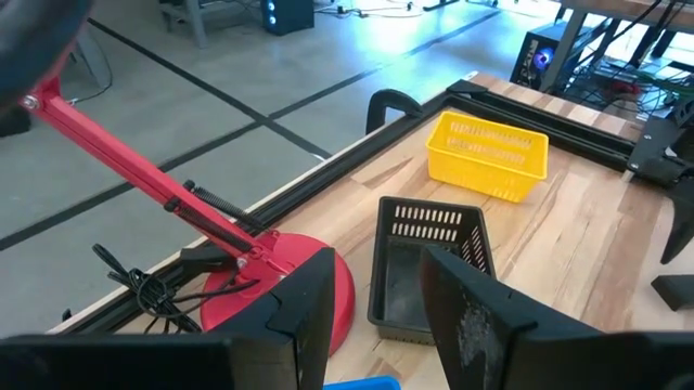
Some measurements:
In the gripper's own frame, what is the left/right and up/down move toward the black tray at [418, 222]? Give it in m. It's 0.067 meters right and 0.108 meters down in the gripper's frame.
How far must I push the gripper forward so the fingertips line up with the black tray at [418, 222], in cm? Around 27.3 centimeters forward.
